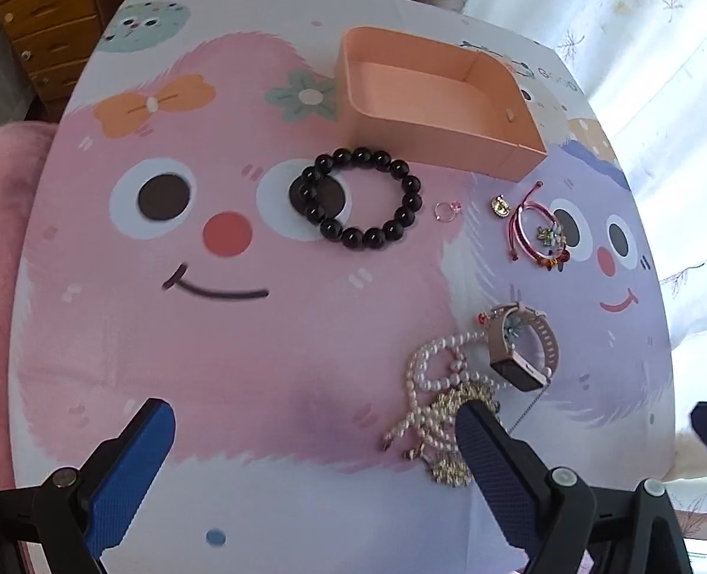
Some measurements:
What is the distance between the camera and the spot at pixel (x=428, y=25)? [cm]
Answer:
Depth: 37 centimeters.
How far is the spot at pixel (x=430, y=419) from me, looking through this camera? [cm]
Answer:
Depth: 23 centimeters.
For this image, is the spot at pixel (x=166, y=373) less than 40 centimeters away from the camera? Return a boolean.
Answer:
True
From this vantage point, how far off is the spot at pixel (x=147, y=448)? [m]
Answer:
About 0.08 meters.
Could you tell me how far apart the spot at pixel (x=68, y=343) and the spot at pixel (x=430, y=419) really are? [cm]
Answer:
About 25 centimeters.
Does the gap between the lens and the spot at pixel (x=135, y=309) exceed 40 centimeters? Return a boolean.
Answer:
False
